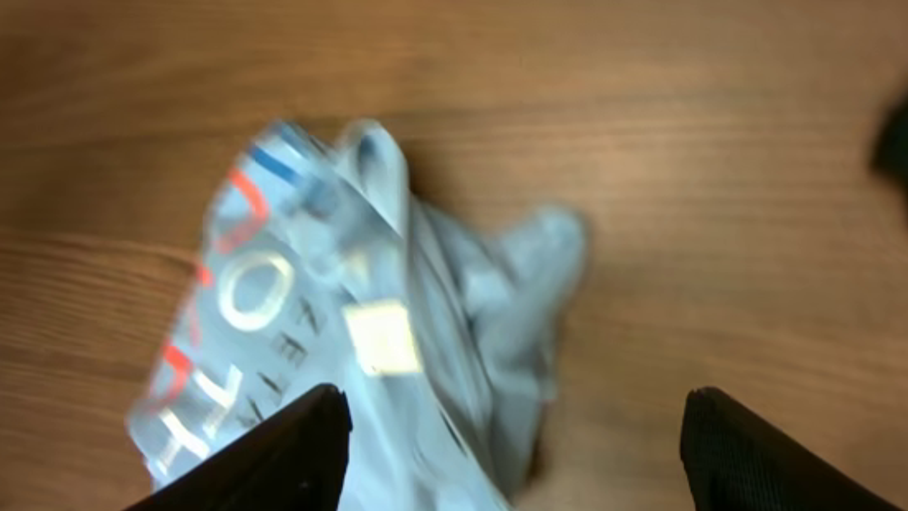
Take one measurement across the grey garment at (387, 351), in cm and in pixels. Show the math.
Actual size ~ 18.8 cm
Opposite edges: (198, 277), (541, 411)
Size in the image = sqrt((541 - 198)**2 + (411 - 277)**2) = 368 px
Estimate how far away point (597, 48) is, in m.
0.283
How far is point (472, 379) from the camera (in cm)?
22.9
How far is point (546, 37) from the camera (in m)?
0.288
